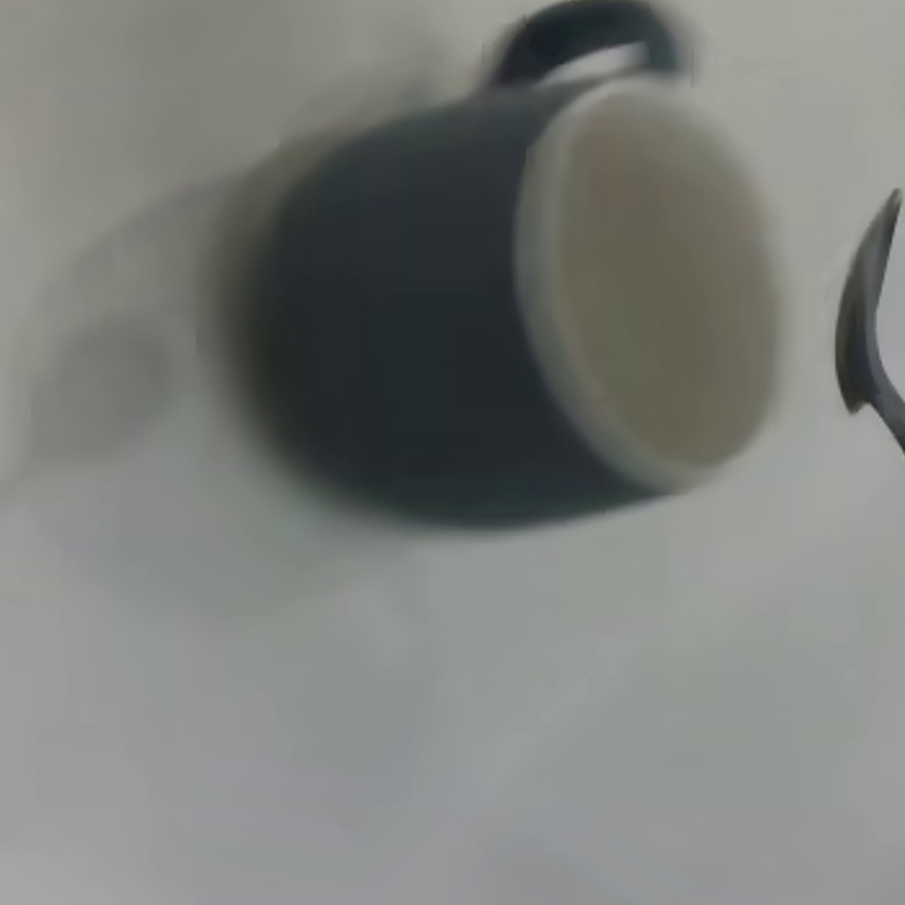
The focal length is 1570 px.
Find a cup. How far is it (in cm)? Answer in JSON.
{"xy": [516, 290], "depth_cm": 28.9}
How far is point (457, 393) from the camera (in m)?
0.305
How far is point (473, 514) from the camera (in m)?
0.329
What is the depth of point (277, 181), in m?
0.365
